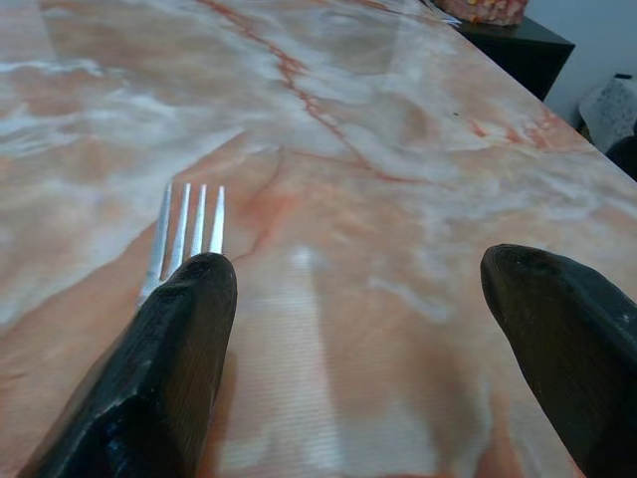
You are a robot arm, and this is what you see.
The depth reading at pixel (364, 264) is 0.154 m.
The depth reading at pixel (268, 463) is 0.099 m.
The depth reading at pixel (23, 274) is 0.128 m.
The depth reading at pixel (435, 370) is 0.125 m.
